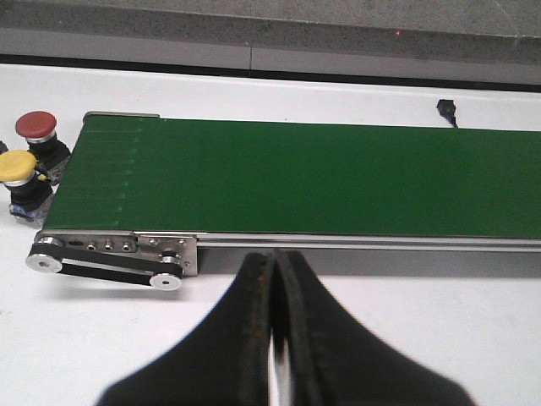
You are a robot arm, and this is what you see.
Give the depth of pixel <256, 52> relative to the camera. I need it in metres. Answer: 0.61 metres
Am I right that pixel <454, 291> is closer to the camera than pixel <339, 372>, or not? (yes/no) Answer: no
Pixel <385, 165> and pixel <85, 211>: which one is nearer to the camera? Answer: pixel <85, 211>
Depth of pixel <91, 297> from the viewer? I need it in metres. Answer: 0.39 metres
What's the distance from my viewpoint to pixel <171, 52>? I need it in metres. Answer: 0.61 metres
